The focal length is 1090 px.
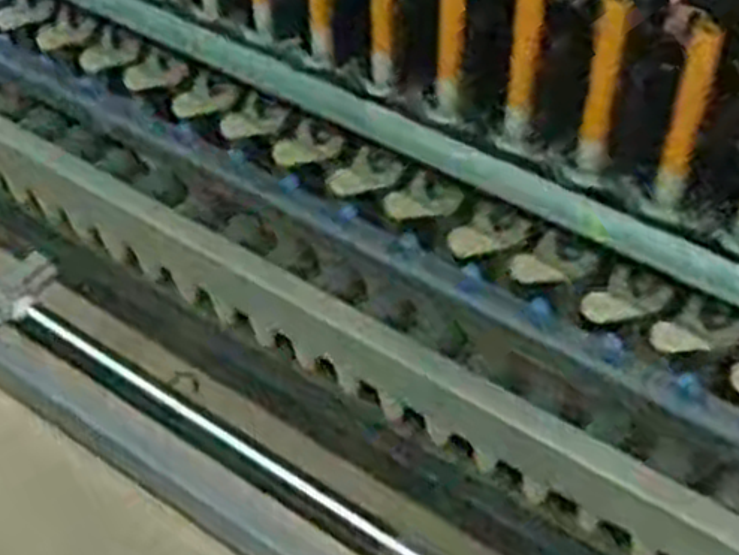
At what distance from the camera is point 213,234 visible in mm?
1271

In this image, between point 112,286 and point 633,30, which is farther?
point 112,286

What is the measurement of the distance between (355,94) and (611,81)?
26.1cm

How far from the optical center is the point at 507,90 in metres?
0.892

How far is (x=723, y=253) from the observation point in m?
0.856

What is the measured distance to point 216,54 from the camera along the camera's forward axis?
41.76 inches

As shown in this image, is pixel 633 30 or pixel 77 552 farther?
pixel 77 552

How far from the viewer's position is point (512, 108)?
2.919 ft

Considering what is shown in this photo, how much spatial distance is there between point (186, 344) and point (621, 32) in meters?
0.982

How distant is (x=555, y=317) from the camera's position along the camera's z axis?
3.208 feet

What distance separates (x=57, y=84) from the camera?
126.2 centimetres

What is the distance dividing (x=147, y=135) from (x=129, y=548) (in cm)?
58.9

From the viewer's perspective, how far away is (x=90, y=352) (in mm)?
1630

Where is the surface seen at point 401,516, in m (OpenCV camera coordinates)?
(0.042, 0.310, 1.461)

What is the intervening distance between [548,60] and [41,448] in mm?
1063

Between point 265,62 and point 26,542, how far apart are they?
0.846 metres

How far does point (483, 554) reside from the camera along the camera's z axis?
1.440m

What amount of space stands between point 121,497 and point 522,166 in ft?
2.883

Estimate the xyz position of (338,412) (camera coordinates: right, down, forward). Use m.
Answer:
(-0.043, 0.186, 1.548)

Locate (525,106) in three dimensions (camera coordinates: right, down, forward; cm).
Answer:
(12.8, -14.0, 88.1)
